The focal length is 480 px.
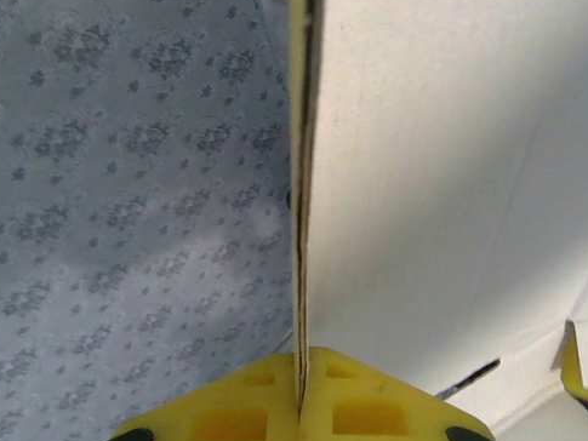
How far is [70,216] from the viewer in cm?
47.0

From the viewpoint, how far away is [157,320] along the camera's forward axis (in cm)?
64.2

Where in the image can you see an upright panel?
(486, 148)

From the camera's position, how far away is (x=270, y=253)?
75.4 centimetres

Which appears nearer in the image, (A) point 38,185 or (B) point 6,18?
(B) point 6,18

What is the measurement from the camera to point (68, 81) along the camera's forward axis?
0.401m

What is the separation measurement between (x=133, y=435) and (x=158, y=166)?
18.72 inches

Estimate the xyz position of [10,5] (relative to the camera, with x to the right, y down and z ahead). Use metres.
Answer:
(-0.212, -0.161, 0.342)

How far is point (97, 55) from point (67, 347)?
33.9cm

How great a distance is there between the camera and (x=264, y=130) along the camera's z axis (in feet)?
1.977

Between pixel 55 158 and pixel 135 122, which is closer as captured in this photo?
pixel 55 158

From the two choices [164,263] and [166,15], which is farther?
[164,263]

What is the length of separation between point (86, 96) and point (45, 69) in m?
0.042

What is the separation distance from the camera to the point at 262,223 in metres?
0.698

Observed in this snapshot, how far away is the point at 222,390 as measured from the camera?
81 millimetres

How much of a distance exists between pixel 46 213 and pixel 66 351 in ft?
0.634

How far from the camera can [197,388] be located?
797 mm

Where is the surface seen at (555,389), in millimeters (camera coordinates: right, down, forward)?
(122, 78, 222)
